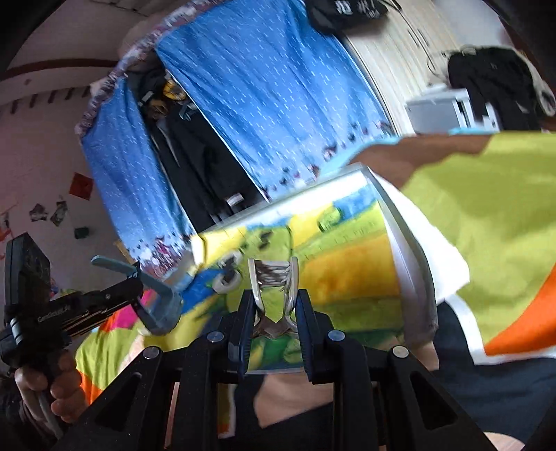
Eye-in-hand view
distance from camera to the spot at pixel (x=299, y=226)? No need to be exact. Approximately 12 in.
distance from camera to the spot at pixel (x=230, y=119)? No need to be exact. Approximately 31 in.
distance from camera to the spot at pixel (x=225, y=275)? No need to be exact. Approximately 12 in.
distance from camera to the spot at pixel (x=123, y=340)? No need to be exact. Approximately 15 in.
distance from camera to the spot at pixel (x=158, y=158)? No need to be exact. Approximately 35 in.
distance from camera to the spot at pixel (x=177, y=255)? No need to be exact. Approximately 46 in.
